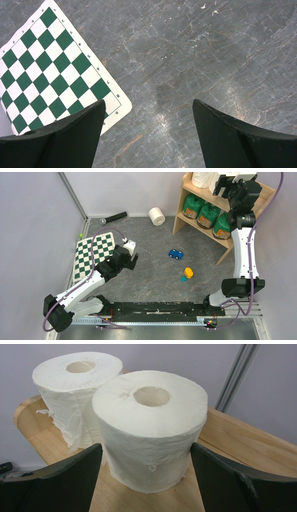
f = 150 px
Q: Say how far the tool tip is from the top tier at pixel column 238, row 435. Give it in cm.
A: 13.0 cm
